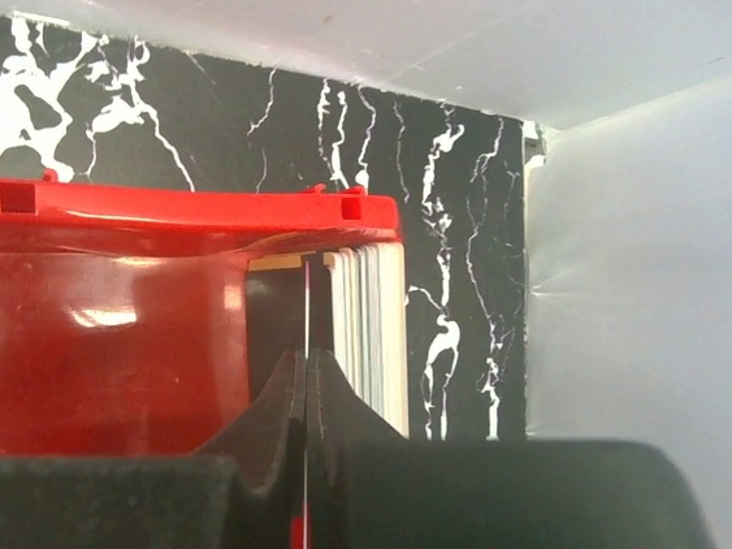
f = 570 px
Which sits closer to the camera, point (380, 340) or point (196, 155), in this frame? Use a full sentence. Of point (196, 155) and point (380, 340), the one nearer the lens is point (380, 340).
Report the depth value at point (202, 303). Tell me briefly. Point (202, 303) has a depth from the camera of 21.1 centimetres.
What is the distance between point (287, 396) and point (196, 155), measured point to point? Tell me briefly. From point (287, 396) to point (196, 155) it is 14.9 centimetres.
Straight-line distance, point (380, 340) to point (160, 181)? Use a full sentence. The vector from point (380, 340) to point (160, 181) has a length of 11.1 centimetres.
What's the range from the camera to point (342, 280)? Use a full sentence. From where the picture was taken, point (342, 280) is about 17.2 centimetres away.
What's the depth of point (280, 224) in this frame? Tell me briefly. The camera depth at point (280, 224) is 15.2 centimetres.
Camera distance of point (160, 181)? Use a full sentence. From where the picture was taken, point (160, 181) is about 21.5 centimetres away.
